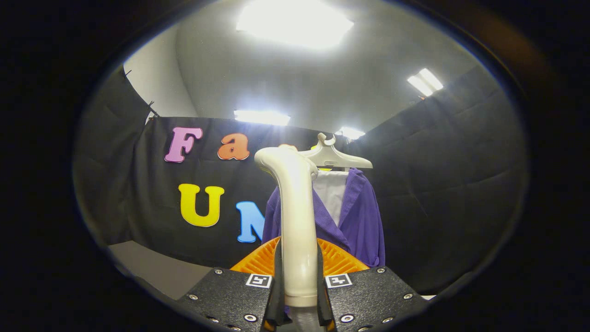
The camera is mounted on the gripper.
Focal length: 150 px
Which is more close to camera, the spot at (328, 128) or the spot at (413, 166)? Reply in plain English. That's the spot at (413, 166).
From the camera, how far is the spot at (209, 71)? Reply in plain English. That's 1332 mm.
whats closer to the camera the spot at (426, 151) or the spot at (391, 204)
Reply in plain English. Should be the spot at (426, 151).
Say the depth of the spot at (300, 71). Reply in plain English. 1642 mm or so.
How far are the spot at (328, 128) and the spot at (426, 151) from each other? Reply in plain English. That's roughly 2927 mm.
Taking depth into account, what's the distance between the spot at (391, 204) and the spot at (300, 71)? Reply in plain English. Around 2082 mm, point to point.
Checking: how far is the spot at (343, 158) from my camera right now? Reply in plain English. It's roughly 505 mm from the lens.
